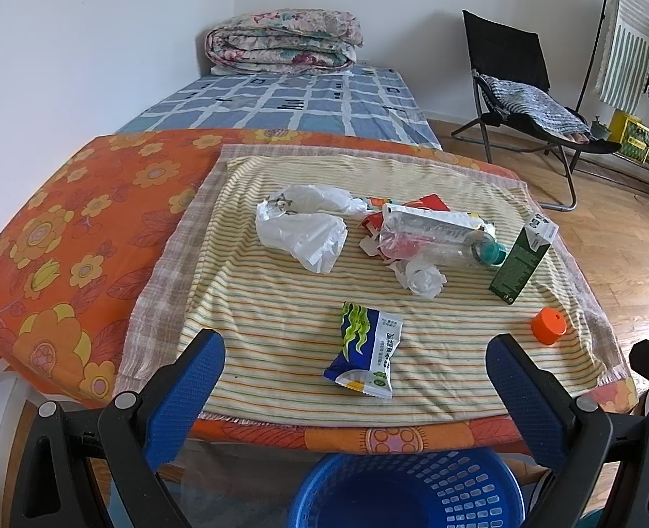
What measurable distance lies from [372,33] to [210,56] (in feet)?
3.030

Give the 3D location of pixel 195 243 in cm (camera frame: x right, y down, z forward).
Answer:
(-17.2, -2.6, 40.0)

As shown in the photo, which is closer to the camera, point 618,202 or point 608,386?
point 608,386

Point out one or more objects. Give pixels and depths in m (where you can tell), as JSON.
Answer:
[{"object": "orange cap", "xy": [548, 326], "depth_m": 0.306}, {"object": "green carton", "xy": [522, 259], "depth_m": 0.321}, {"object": "clear plastic bottle", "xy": [434, 246]}, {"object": "black folding chair", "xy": [506, 54], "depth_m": 1.213}, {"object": "striped cloth", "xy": [273, 332], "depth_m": 0.317}, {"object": "crumpled tissue", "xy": [423, 277], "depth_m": 0.341}]

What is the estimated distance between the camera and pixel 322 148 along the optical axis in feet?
1.940

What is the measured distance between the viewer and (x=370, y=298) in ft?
1.161

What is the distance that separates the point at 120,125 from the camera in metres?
0.816

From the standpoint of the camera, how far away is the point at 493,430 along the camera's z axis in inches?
9.99

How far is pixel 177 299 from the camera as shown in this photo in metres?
0.335

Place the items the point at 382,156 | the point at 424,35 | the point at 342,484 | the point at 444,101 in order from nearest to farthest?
the point at 342,484, the point at 382,156, the point at 424,35, the point at 444,101

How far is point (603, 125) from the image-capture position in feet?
4.099

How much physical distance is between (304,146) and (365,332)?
415 mm

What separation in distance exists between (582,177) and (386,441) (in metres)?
2.057

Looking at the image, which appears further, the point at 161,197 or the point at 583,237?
the point at 583,237

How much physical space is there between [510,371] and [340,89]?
123.1 centimetres

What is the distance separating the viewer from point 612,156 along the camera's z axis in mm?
1557

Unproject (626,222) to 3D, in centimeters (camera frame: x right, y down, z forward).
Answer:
(163.2, -19.3, 113.5)

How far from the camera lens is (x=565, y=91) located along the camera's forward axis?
142.3 cm
